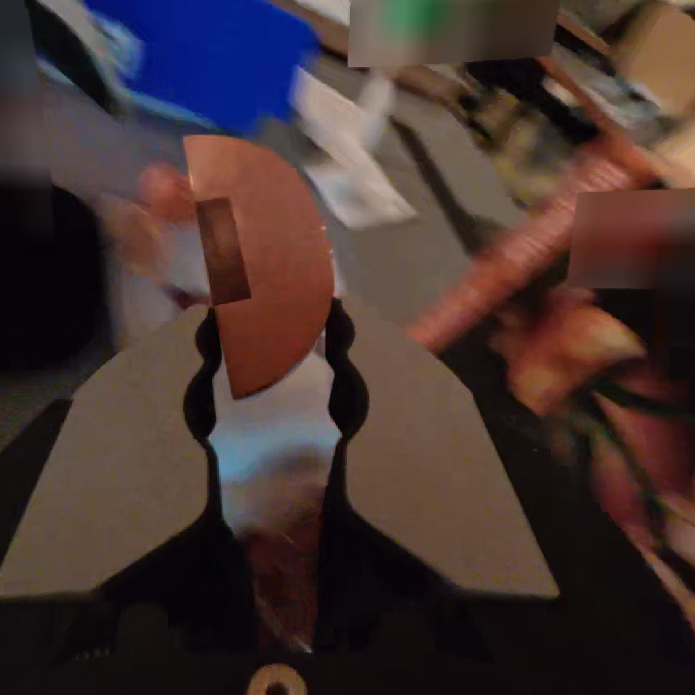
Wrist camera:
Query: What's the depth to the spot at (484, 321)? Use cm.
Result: About 31.6 cm.
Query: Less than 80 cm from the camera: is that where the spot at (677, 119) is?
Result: Nope.
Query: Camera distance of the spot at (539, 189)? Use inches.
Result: About 128.6 in.
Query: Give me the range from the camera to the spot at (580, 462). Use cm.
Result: About 26.6 cm.
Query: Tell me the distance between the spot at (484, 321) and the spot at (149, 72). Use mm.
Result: About 300 mm.
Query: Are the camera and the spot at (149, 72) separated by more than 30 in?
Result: Nope.
